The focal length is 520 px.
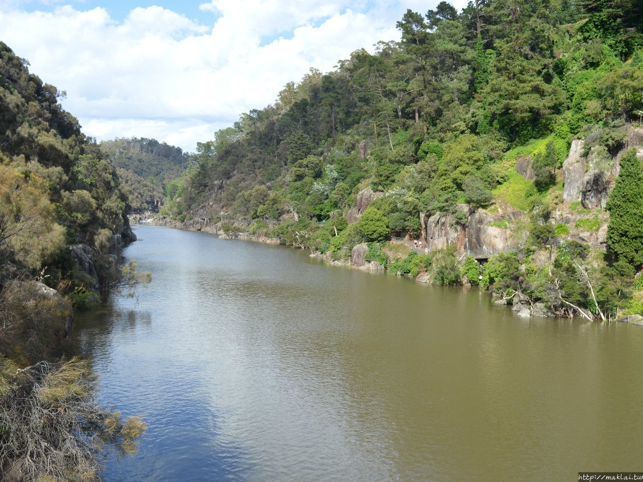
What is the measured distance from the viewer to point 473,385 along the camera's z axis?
2586 centimetres

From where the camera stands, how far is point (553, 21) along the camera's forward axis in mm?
65178

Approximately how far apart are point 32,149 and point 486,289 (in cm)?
4335

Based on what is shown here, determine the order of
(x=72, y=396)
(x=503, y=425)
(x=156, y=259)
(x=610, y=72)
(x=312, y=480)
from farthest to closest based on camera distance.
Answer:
(x=156, y=259) → (x=610, y=72) → (x=503, y=425) → (x=312, y=480) → (x=72, y=396)

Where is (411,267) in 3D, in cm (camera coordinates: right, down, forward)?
(959, 284, 5599)

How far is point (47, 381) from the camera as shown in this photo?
14.3 meters

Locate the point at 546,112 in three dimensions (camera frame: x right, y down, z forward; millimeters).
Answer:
(22546, -12804, 52774)

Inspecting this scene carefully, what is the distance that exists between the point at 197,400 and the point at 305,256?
51.8 m

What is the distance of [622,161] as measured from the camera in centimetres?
3656

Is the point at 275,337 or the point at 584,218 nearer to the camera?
the point at 275,337

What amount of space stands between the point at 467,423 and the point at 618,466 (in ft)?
18.1

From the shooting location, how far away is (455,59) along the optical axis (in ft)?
252

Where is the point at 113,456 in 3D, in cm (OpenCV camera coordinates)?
(-769, 794, 1923)

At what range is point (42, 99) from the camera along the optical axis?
7858 cm

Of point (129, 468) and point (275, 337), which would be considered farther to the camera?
point (275, 337)

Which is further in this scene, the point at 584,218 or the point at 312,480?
the point at 584,218

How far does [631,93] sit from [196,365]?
38769 millimetres

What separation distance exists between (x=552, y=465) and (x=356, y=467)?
7030mm

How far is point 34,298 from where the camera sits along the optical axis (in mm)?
19795

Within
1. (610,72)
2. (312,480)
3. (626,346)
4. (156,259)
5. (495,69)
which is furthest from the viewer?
(156,259)

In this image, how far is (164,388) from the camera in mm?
25592

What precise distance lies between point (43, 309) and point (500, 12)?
217 ft

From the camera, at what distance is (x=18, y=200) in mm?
24590
